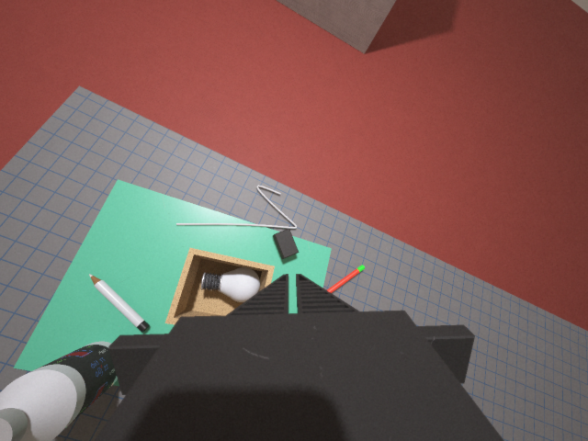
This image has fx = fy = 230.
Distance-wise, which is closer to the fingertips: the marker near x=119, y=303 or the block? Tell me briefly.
The block.
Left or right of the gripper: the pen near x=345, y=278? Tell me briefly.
Right, that's it.
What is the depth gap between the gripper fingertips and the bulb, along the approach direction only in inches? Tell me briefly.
Around 6.5 inches forward.
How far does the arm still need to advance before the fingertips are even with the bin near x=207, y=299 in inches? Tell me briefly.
Something like 7.2 inches.
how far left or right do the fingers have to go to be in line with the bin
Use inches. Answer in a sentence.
My estimate is 4.9 inches left.
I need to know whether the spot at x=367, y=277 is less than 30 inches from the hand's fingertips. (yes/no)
Yes.
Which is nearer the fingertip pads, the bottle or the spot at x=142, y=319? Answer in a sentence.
The bottle sits closer.
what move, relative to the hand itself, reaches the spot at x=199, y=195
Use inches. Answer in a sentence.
The move is 5.9 inches left, 0.3 inches up and 10.3 inches forward.
